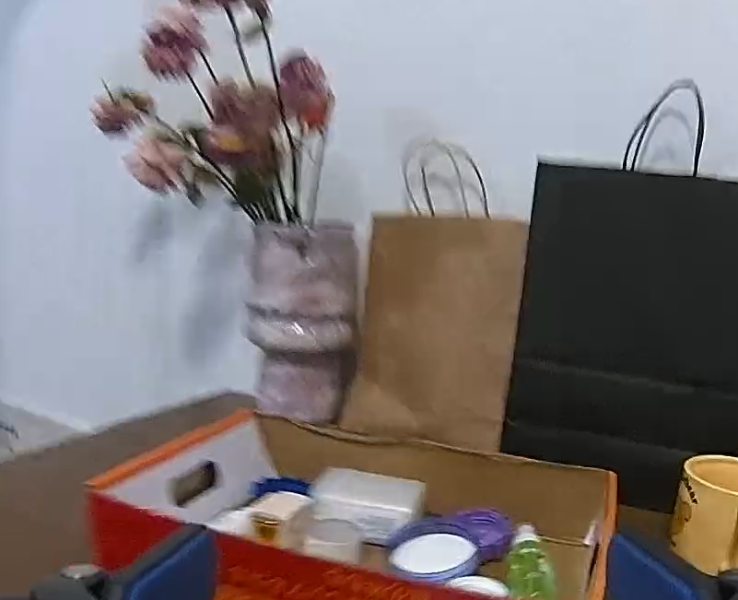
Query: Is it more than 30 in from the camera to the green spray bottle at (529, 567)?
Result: No.
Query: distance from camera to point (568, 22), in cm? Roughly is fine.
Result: It's about 73 cm away.
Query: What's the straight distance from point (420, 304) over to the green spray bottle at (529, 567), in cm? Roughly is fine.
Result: I get 39 cm.
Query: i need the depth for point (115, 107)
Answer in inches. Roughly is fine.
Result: The depth is 33 in.
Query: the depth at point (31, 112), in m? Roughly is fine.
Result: Roughly 1.21 m.
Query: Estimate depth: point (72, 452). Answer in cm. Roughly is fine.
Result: 67 cm, roughly.
